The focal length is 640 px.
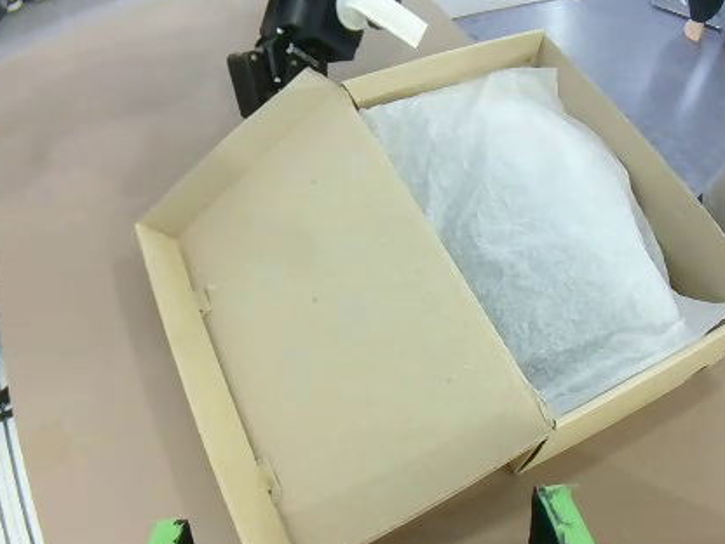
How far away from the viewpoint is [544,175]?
0.45 meters

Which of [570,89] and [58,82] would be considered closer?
[570,89]

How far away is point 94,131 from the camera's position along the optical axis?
692 millimetres

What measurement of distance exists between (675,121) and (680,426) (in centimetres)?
145.5

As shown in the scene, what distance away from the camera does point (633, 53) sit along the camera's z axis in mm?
1763

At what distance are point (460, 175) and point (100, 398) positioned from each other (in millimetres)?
352

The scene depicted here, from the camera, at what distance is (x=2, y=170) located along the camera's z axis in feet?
2.26

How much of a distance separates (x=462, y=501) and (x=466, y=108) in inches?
11.49

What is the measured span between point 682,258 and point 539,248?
4.82 inches

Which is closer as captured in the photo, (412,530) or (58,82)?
(412,530)

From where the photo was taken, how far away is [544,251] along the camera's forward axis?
41.4 centimetres

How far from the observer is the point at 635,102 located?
5.459 ft

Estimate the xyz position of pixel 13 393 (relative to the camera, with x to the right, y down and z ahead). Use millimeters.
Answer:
(-324, 108, 522)

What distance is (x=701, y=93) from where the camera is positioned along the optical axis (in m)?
1.65

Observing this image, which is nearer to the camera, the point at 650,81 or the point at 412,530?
the point at 412,530

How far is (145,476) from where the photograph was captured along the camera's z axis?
1.542 ft

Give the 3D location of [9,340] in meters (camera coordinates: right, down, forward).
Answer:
(-0.344, 0.063, 0.553)

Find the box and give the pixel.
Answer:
[333,346]
